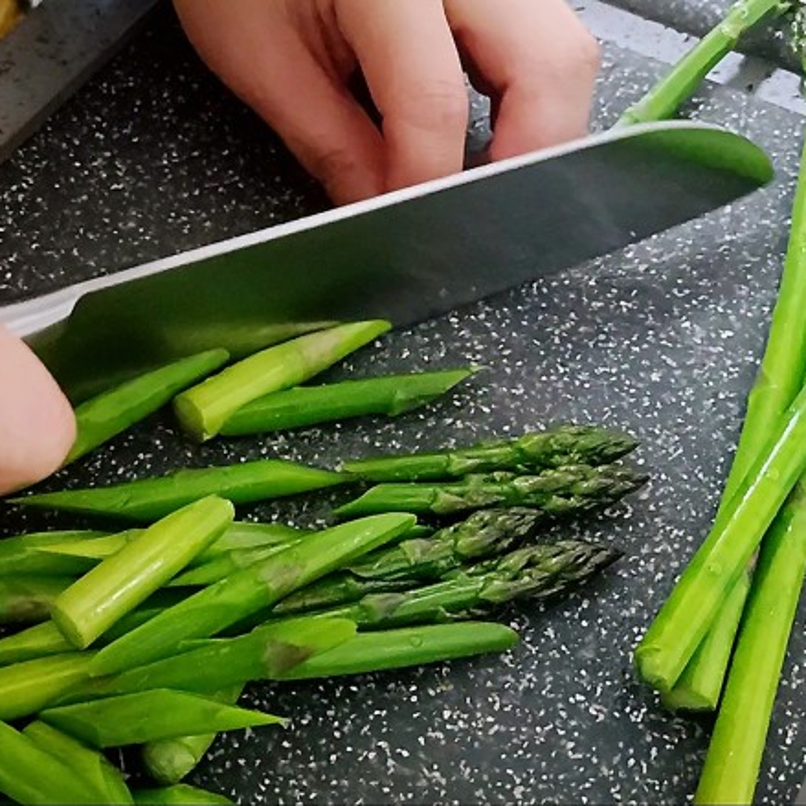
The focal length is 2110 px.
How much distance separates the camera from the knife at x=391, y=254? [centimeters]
50.4 centimeters.
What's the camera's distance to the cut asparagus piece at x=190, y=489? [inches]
18.8 inches.
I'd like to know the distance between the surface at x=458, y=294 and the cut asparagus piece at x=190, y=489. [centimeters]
9.0 centimeters.
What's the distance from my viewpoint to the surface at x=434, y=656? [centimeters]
46.0 centimeters.
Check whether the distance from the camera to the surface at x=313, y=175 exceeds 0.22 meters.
Yes.
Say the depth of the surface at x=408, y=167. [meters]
0.522 meters.
